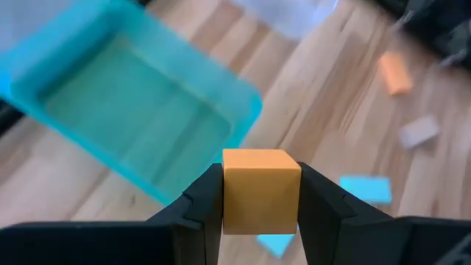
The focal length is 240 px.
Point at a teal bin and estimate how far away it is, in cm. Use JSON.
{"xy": [115, 82], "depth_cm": 25.3}
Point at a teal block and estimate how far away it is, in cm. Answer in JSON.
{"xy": [370, 188], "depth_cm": 28.4}
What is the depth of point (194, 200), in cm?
6.9
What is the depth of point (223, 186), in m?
0.091
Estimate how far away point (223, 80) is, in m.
0.233
